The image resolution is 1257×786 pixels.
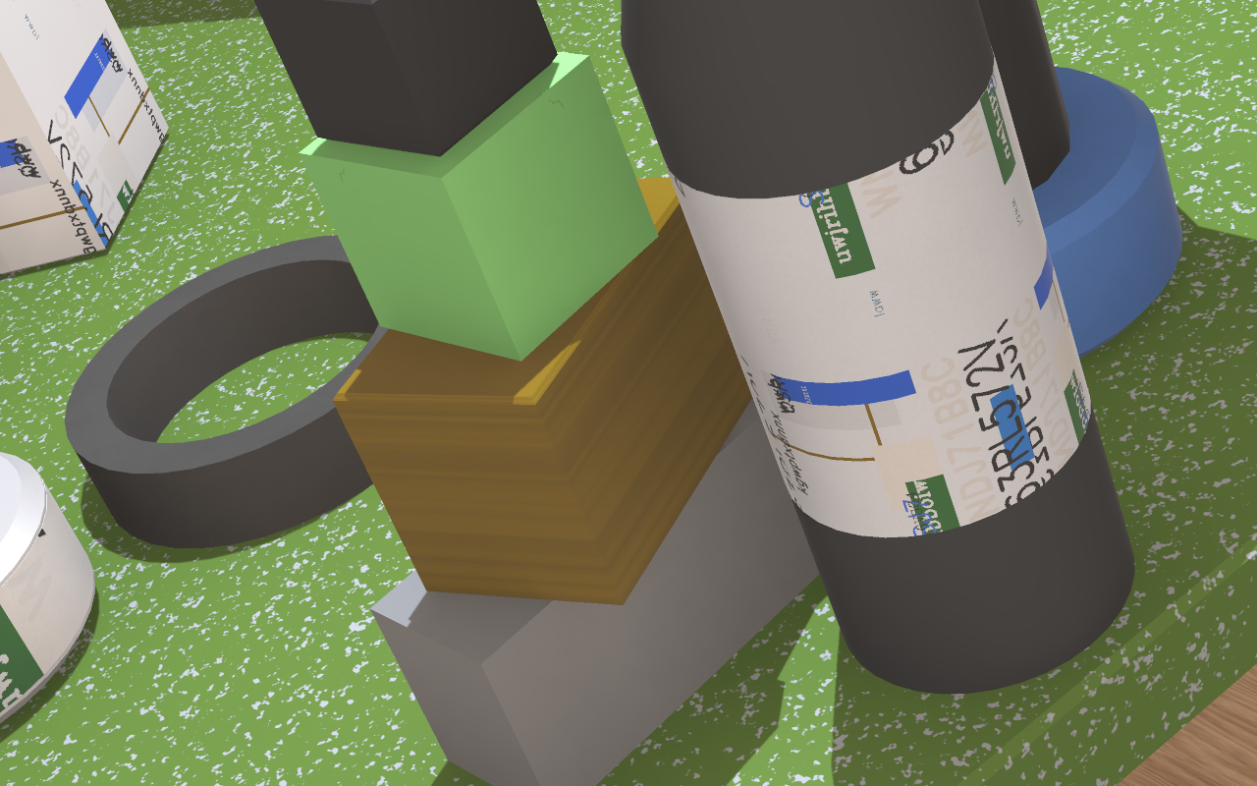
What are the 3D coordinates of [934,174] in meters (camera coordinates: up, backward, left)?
(0.036, -0.402, -0.051)

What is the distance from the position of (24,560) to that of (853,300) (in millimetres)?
232

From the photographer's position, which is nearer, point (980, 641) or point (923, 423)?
point (923, 423)

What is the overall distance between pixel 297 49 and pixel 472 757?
149 millimetres

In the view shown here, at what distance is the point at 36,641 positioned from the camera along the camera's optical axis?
55.5cm

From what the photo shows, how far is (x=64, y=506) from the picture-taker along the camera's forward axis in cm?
62.9

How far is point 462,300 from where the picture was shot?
17.04 inches

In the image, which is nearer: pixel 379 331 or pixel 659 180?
pixel 659 180

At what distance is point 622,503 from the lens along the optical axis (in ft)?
1.463

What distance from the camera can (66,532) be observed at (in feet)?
1.890

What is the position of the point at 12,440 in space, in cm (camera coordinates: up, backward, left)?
(-1.3, -66.7, 17.0)

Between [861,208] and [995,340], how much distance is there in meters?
0.039

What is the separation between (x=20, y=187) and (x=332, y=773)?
29.2cm

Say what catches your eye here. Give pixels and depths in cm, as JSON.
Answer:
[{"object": "block", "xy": [555, 432], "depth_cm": 42.7}]

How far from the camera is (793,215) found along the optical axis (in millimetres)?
403

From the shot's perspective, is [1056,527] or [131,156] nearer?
[1056,527]

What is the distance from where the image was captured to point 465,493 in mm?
446

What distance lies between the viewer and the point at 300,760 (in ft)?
1.681
